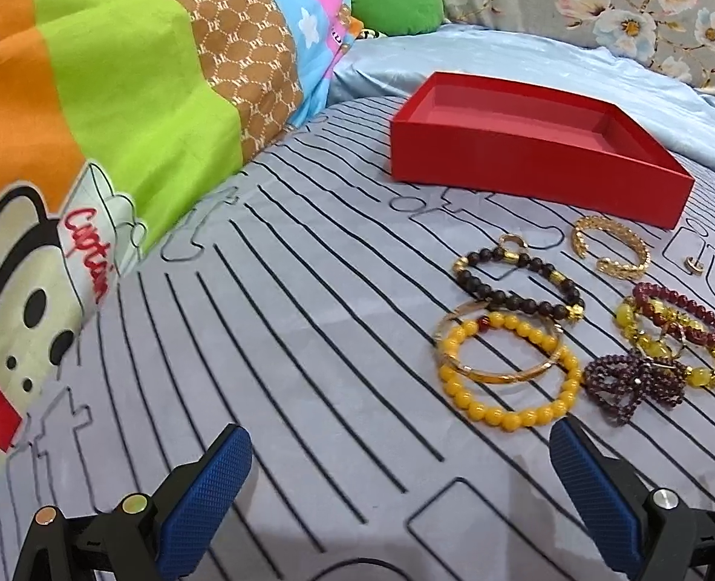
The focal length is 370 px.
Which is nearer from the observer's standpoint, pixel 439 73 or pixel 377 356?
pixel 377 356

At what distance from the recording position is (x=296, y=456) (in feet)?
0.440

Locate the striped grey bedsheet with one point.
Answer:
[288, 298]

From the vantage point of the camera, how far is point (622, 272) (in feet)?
0.614

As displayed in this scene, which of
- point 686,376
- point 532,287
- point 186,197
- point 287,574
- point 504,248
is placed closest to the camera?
point 287,574

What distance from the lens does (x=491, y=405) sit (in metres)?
0.143

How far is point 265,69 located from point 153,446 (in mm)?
369

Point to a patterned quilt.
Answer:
(65,74)

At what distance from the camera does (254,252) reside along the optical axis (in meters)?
0.229

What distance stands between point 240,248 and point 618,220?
0.278 metres

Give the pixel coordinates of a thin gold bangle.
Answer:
(497,346)

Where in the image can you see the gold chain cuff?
[612, 246]

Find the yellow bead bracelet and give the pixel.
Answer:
(509, 373)

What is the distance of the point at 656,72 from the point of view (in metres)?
0.796

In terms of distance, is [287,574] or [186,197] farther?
[186,197]

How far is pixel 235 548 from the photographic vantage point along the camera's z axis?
0.107 metres

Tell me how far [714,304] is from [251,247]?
1.034ft

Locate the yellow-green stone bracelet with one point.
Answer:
[675, 346]

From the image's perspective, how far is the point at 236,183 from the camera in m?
0.303

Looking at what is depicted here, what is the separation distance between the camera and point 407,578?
3.79 inches

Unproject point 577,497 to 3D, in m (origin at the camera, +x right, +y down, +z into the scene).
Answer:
(0.061, 0.058, 0.079)

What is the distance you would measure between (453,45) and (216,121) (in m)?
0.666

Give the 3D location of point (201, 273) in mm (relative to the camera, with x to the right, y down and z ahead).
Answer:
(-98, -12, 219)
